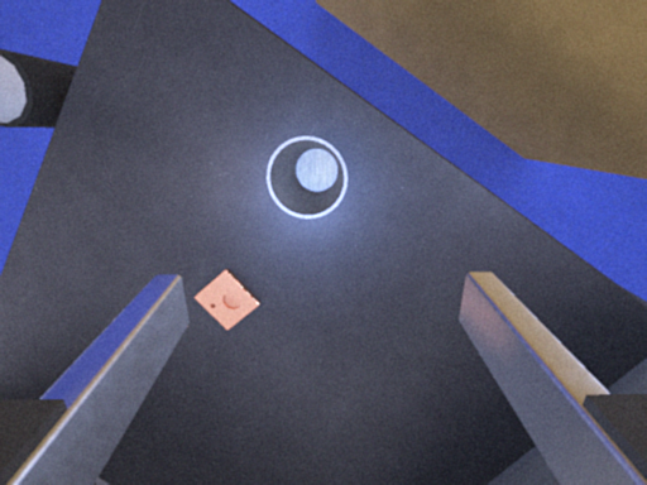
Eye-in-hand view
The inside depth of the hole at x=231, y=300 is 0.5cm.
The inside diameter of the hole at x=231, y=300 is 2.6cm.
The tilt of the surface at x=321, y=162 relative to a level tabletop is 0 deg.
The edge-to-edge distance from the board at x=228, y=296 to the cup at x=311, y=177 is 15.1cm.
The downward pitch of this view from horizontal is 71 deg.
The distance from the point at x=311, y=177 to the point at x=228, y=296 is 20.5cm.
